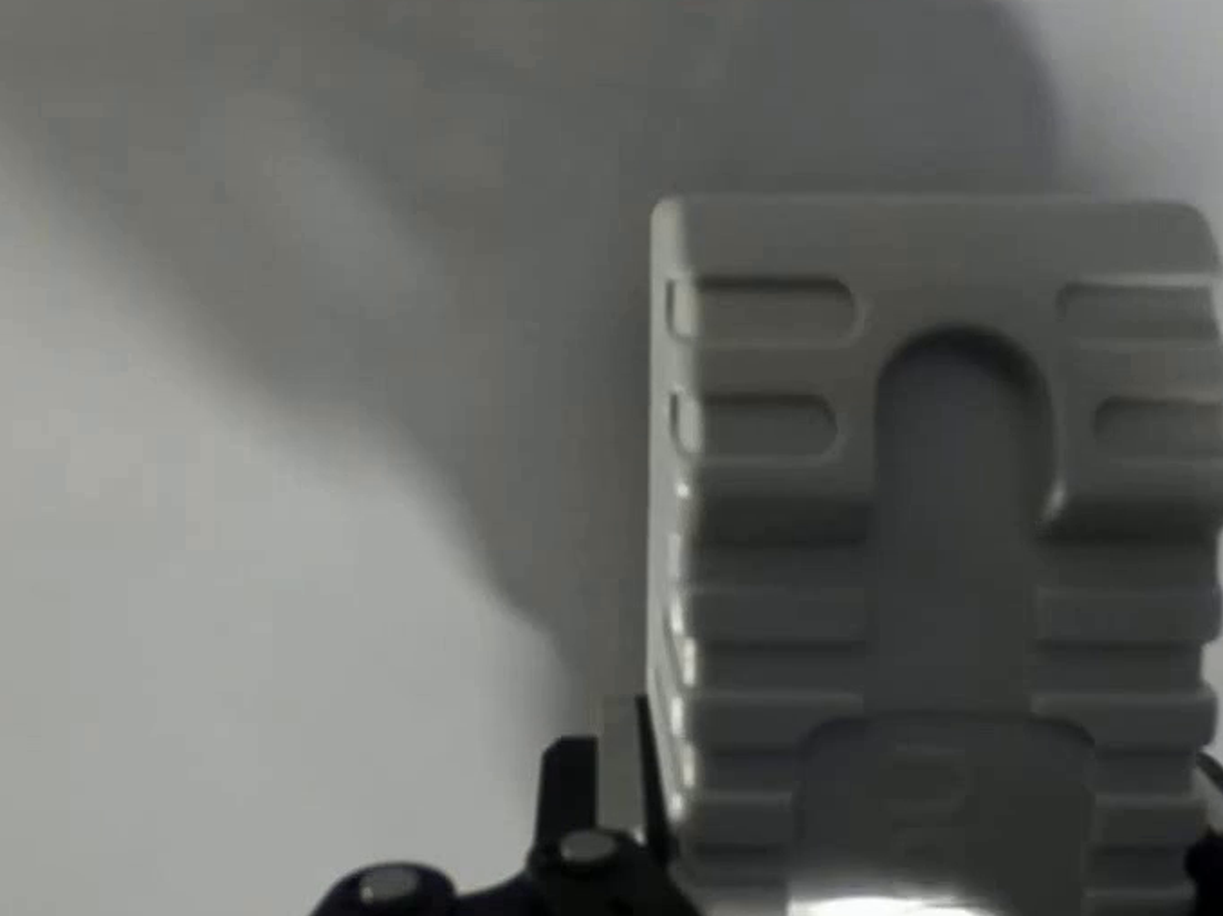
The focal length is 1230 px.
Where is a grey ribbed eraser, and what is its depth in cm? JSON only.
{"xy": [947, 480], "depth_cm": 12.3}
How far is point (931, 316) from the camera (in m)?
0.119
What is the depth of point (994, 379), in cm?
12.2
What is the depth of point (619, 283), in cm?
16.7
